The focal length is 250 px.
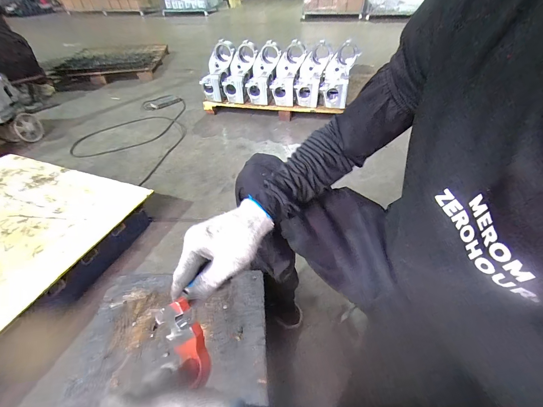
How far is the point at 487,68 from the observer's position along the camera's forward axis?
0.664 ft

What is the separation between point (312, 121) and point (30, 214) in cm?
149.7

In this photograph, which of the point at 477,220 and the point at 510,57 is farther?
the point at 477,220

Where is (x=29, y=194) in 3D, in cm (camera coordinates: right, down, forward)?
(-98.6, -3.5, 102.9)

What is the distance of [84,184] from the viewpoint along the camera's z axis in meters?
1.088

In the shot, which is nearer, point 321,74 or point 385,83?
point 385,83

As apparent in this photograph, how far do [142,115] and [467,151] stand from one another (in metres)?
2.048

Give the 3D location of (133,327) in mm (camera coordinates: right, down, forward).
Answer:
(-274, 247, 503)

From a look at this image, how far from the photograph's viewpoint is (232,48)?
1.678 m

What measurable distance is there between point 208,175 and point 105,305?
2.864 feet

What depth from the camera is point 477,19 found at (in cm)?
20.1

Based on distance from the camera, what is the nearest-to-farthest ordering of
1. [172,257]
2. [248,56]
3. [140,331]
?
[140,331] < [172,257] < [248,56]

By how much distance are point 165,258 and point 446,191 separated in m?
0.930

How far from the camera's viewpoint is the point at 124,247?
0.961m

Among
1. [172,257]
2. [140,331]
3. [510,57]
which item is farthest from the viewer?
[172,257]

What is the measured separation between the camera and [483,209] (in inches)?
8.41

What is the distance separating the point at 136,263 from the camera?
3.104 ft

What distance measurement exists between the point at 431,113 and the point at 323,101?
1.457 meters

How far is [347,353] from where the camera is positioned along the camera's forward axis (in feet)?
2.296

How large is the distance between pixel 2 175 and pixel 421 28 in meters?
1.640

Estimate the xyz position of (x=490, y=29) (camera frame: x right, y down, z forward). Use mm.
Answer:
(170, -135, 196)

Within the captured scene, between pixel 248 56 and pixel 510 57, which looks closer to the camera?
pixel 510 57

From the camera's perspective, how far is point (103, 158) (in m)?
1.510
